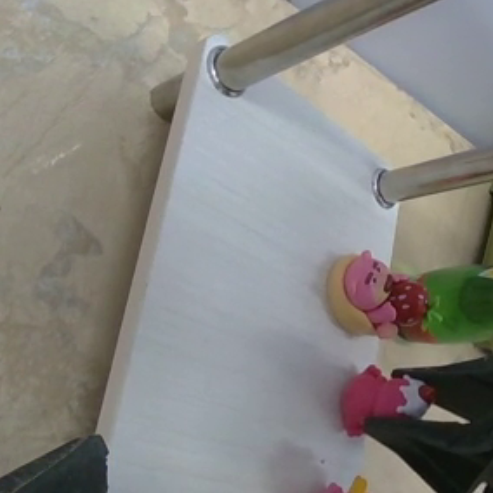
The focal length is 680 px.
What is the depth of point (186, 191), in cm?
38.6
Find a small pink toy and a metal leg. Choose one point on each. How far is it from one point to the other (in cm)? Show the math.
Small pink toy: at (370, 394), depth ≈ 44.9 cm
Metal leg: at (339, 16), depth ≈ 35.3 cm
Offset in the image plane ≈ 20.7 cm
Depth offset = 44.9 − 35.3 = 9.6 cm
Distance = √(offset in the image plane² + depth offset²) = √(20.7² + 9.6²) = 22.8 cm
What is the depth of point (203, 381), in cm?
38.7
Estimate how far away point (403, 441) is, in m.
0.428
